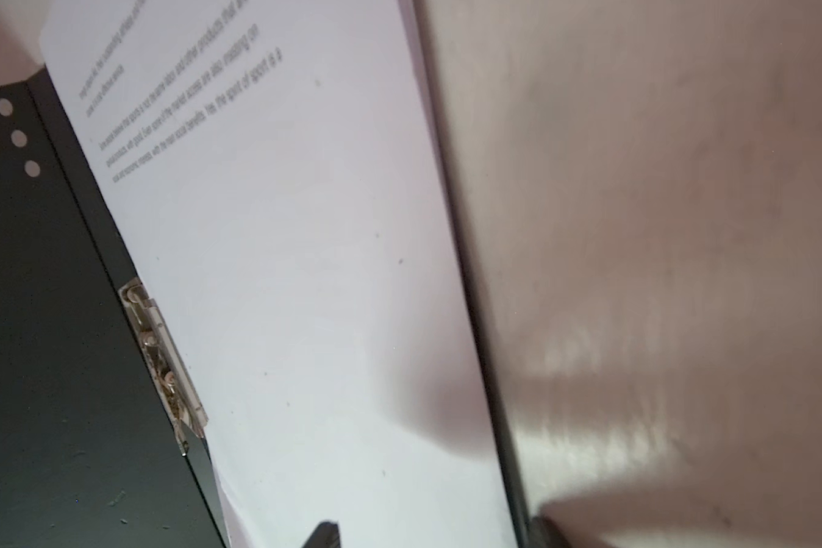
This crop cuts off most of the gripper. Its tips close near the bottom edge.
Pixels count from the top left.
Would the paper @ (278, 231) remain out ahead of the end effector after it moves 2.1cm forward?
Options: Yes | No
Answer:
Yes
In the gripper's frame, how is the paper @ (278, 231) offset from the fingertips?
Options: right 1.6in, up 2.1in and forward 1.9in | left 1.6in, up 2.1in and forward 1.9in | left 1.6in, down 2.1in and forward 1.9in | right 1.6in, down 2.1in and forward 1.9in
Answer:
left 1.6in, up 2.1in and forward 1.9in
